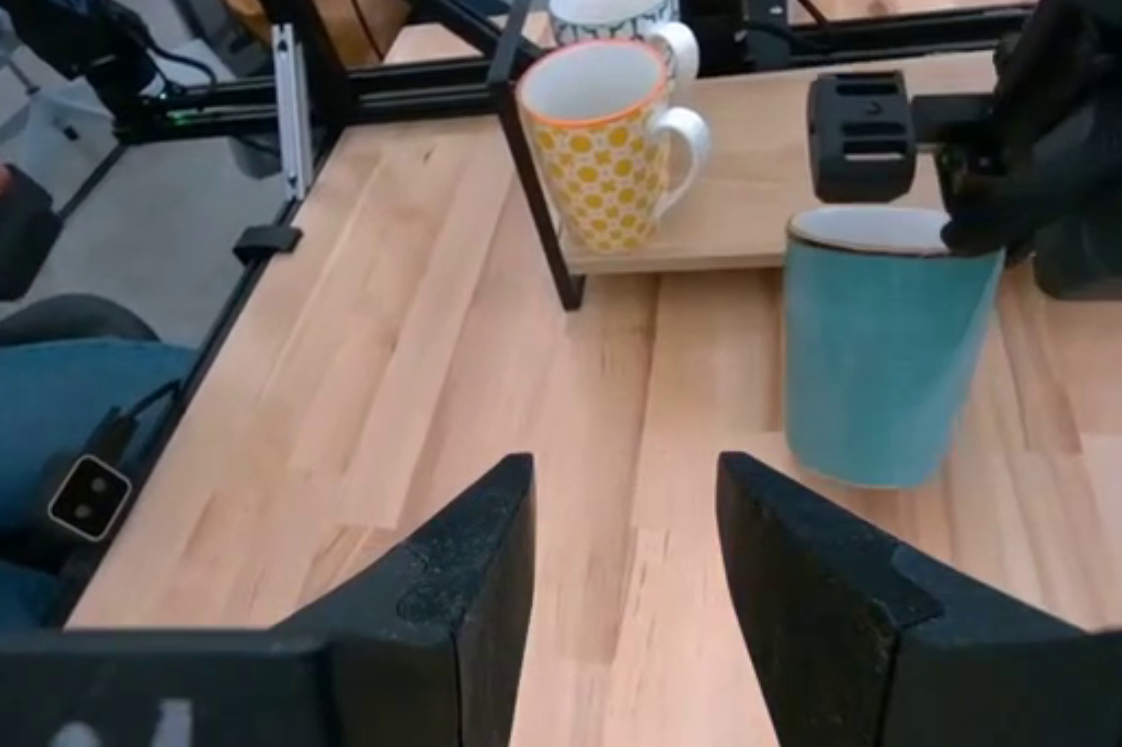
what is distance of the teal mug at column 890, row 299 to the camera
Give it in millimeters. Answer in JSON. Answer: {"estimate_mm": 289}
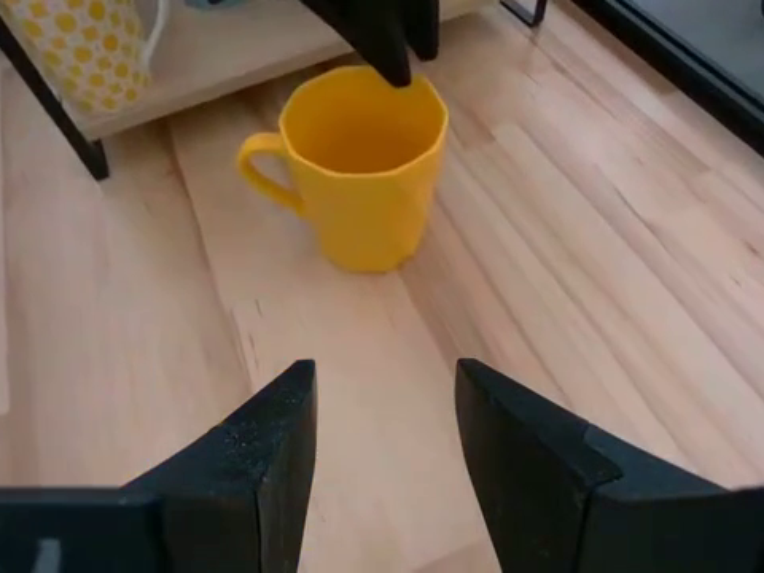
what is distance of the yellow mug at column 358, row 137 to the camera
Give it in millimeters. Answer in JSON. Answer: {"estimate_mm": 317}
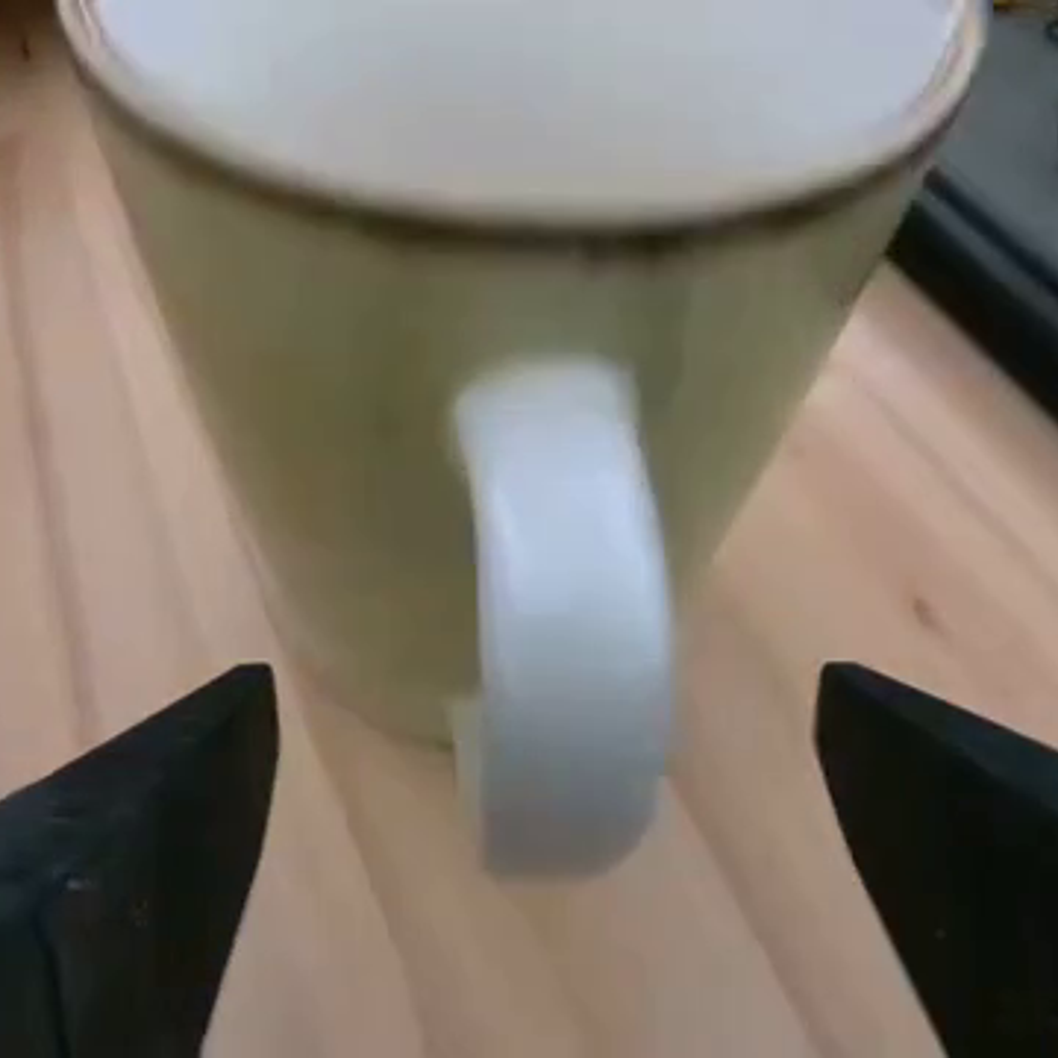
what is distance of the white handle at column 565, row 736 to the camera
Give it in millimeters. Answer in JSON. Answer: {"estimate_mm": 74}
